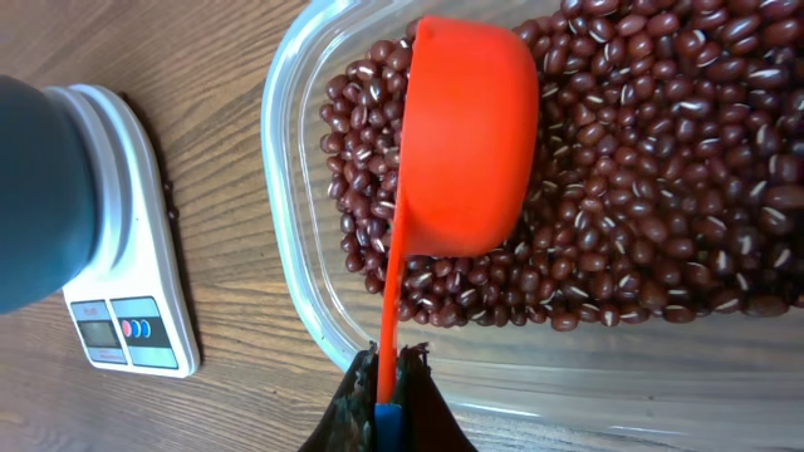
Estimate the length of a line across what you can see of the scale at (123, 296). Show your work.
Physical size ~ 21.4 cm
Opposite edges: (78, 84), (142, 373)
Size in the image = sqrt((142 - 78)**2 + (373 - 84)**2) = 296 px
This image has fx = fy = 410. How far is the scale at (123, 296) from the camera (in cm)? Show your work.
Depth = focal length * physical size / size in the image = 410 * 21.4 / 296 = 29.6 cm
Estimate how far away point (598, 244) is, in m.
0.118
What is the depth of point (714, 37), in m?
0.101
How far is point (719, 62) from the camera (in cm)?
10.2
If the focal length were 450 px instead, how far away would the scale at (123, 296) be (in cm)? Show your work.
Depth = focal length * physical size / size in the image = 450 * 21.4 / 296 = 32.5 cm
